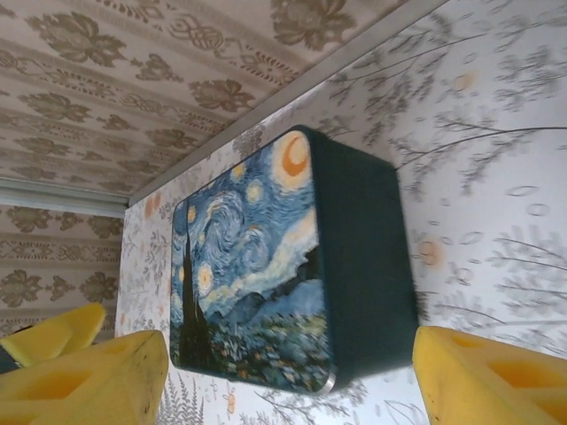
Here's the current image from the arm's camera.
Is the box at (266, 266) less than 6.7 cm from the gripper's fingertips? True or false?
False

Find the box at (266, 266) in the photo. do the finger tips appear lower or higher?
Lower

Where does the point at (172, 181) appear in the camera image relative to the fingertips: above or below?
Above

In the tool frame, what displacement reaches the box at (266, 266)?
Left by 1.1 cm, down by 3.2 cm, forward by 8.5 cm

